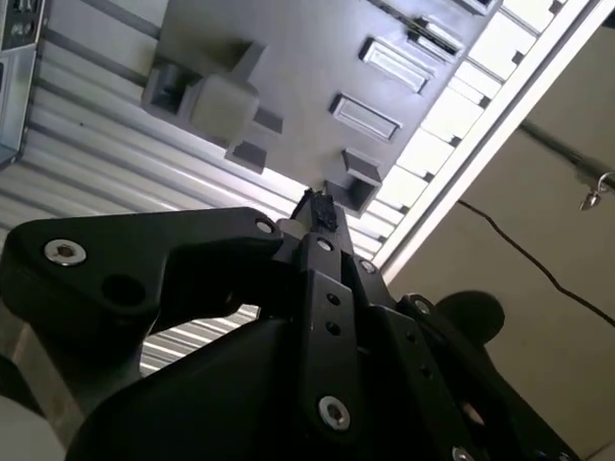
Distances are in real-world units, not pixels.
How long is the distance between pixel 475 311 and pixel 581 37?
4.652ft

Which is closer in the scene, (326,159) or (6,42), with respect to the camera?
(6,42)

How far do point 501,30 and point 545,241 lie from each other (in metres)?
1.329

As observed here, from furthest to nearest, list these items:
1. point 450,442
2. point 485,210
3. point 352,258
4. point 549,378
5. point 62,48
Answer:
point 549,378 → point 485,210 → point 62,48 → point 352,258 → point 450,442

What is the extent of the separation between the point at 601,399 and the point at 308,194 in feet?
8.121

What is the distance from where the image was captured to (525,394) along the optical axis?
1913 mm

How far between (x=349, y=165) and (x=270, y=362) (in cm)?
26.8

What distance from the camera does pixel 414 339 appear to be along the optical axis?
0.092 m

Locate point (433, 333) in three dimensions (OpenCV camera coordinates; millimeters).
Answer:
(33, 27, 106)

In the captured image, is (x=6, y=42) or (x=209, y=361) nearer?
(x=209, y=361)

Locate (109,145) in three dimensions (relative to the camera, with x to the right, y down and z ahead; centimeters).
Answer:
(-17.4, -7.5, 35.4)

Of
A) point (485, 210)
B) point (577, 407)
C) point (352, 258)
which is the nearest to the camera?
point (352, 258)

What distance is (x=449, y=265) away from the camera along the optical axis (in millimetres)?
1469

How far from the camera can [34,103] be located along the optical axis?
33.2cm

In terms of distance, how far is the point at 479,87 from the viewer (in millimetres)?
335

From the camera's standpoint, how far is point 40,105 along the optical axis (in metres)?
0.333

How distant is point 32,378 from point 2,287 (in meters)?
0.016

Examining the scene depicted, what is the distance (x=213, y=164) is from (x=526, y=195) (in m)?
1.250

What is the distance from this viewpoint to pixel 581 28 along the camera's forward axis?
0.312 m

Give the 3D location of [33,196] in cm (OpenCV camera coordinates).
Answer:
(-25.9, -3.2, 37.7)

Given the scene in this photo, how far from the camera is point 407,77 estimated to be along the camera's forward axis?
316mm

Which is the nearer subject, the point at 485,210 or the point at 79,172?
the point at 79,172

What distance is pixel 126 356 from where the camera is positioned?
0.227 ft
